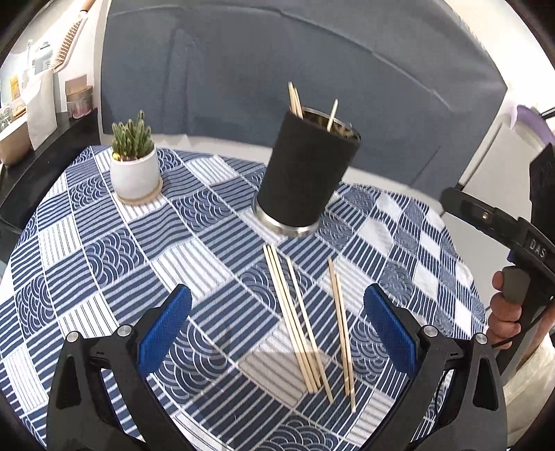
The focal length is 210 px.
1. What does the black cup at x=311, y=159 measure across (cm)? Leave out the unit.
9.3
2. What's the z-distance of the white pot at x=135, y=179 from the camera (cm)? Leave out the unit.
23.4
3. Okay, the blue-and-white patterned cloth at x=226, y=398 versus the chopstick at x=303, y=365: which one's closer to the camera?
blue-and-white patterned cloth
